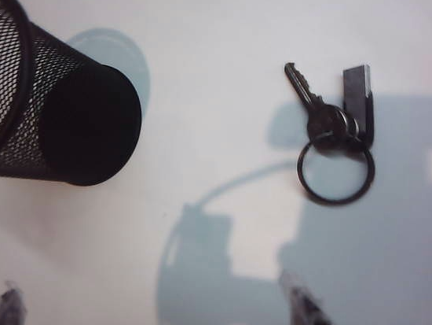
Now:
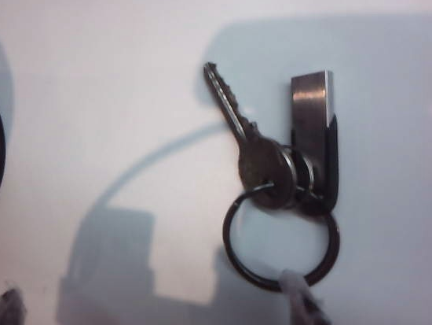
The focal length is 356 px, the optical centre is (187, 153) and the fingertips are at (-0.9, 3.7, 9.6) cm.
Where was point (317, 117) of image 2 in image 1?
[360, 92]
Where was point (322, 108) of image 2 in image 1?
[363, 88]
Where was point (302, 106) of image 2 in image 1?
[350, 87]
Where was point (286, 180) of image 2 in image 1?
[341, 129]
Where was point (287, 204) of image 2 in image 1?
[341, 144]
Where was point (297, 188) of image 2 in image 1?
[348, 135]
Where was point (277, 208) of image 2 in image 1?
[334, 148]
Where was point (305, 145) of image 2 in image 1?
[353, 109]
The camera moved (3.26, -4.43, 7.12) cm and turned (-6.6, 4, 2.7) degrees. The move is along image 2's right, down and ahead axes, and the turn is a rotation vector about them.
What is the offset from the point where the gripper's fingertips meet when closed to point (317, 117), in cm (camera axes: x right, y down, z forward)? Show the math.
Match in image 1: (360, 92)
Lens distortion: small
Without the rotation = (360, 92) rotated by (6.6, -4, -2.7) degrees = (331, 44)
Disparity in y = 44 - 117 = -73 px
Pixels from centre = 44 - 153 = -109 px
Depth = (focal length · move down - pixels from centre · move ahead) / disparity = (356 · (-4.43) - (-109) · 7.12) / (-73) = (-1577.08 - (-776.08)) / (-73) = -801 / (-73) = 11.0 cm
Right of the camera = (x - centre x) · depth / focal length = (317 - 187) · 11.0 / 356 = 4.0 cm
Down from the camera = (y - centre y) · depth / focal length = (117 - 153) · 11.0 / 356 = -1.1 cm
From the fingertips = (right, down, depth) - fingertips = (4.0, -1.1, 11.0) - (-0.9, 3.7, 9.6) = (4.9, -4.8, 1.4) cm
Between the fingers? no
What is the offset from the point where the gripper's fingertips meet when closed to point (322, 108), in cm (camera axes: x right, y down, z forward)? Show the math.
Match in image 1: (363, 88)
Lens distortion: small
Without the rotation = (363, 88) rotated by (6.6, -4, -2.7) degrees = (333, 40)
Disparity in y = 40 - 108 = -68 px
Pixels from centre = 40 - 153 = -113 px
Depth = (focal length · move down - pixels from centre · move ahead) / disparity = (356 · (-4.43) - (-113) · 7.12) / (-68) = (-1577.08 - (-804.56)) / (-68) = -772.52 / (-68) = 11.4 cm
Right of the camera = (x - centre x) · depth / focal length = (322 - 187) · 11.4 / 356 = 4.3 cm
Down from the camera = (y - centre y) · depth / focal length = (108 - 153) · 11.4 / 356 = -1.4 cm
From the fingertips = (right, down, depth) - fingertips = (4.3, -1.4, 11.4) - (-0.9, 3.7, 9.6) = (5.2, -5.1, 1.8) cm
Between the fingers? no
